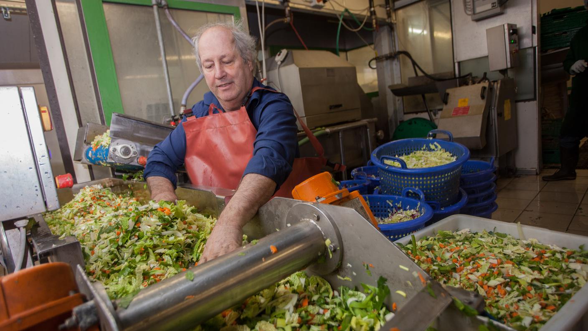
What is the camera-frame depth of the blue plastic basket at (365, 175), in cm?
273.6
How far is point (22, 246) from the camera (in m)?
1.04
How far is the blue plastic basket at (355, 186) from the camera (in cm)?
245.5
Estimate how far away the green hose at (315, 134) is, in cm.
384.3
